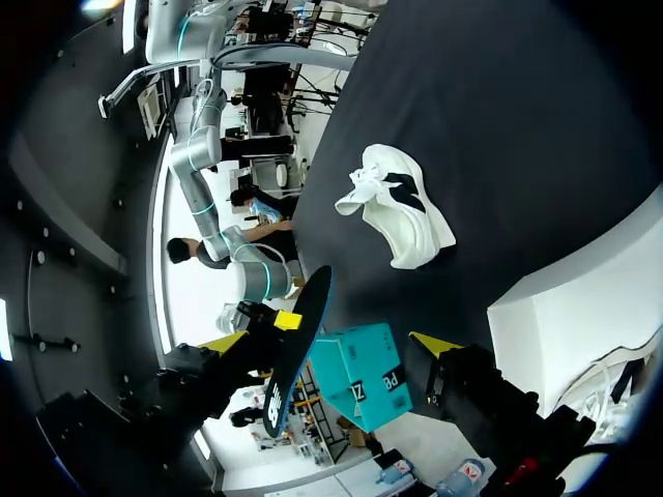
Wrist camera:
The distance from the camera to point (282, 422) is 19 cm.
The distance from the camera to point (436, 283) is 39 cm.
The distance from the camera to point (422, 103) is 32 cm.
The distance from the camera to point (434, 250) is 33 cm.
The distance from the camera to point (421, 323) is 45 cm.
